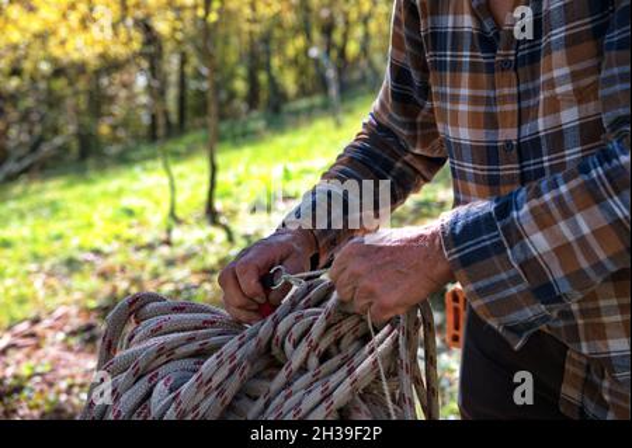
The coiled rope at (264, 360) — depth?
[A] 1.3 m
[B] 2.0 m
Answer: A
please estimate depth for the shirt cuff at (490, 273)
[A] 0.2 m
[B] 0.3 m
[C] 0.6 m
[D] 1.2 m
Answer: D
